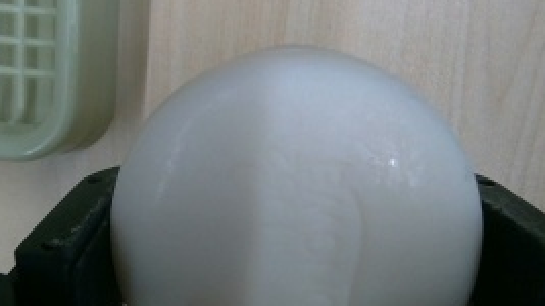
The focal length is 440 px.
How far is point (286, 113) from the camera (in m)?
0.068
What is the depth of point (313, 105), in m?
0.068
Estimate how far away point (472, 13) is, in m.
0.153
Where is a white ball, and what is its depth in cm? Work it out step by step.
Position in the image: (296, 217)
Endpoints: (113, 228), (480, 228)
Size in the image = 480 - 113 = 367 px
True size ~ 6.2 cm
Distance from the camera = focal length * true size / size in the image = 440 * 6.2 / 367 = 7.4 cm
